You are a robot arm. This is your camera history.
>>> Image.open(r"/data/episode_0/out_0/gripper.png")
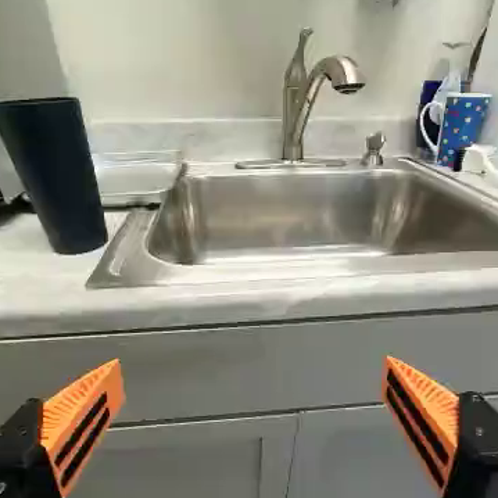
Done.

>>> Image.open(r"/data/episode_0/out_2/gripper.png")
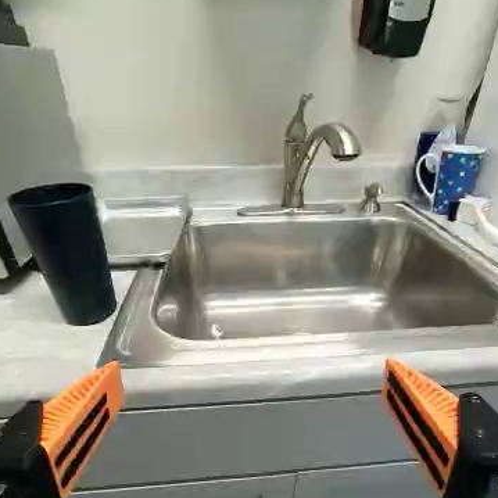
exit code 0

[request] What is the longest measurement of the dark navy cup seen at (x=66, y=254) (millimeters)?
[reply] 182
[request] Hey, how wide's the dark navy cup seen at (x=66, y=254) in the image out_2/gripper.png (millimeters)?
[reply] 82
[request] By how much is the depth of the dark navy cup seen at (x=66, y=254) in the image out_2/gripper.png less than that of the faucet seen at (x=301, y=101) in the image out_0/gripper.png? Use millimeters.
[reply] 270
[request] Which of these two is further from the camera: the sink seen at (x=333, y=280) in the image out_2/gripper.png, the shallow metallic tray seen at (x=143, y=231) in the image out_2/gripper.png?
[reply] sink
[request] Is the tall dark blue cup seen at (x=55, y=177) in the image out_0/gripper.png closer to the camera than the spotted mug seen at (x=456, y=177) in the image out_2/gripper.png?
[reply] yes
